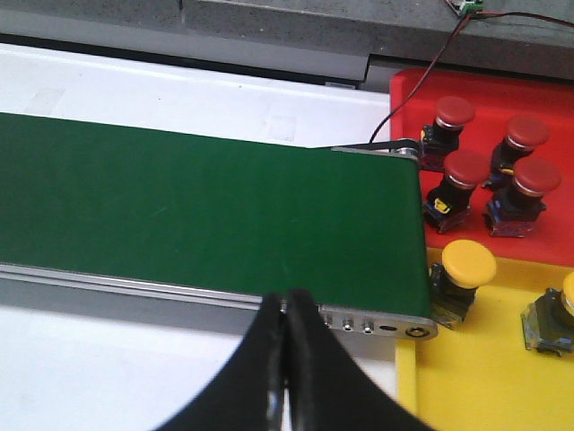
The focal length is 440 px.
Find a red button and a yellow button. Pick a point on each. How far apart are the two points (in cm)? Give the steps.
Red button: pixel (455, 111), depth ≈ 41.8 cm
Yellow button: pixel (469, 262), depth ≈ 31.5 cm
Offset in the image plane ≈ 13.2 cm
Depth offset = 41.8 - 31.5 = 10.3 cm
Total distance = √(offset in the image plane² + depth offset²) = √(13.2² + 10.3²) = 16.7 cm
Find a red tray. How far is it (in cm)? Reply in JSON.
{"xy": [499, 98], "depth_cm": 53.2}
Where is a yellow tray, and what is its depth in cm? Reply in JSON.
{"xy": [473, 377], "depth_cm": 34.1}
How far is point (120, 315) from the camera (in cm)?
36.3
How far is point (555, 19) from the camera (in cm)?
48.3
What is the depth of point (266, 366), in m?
0.078
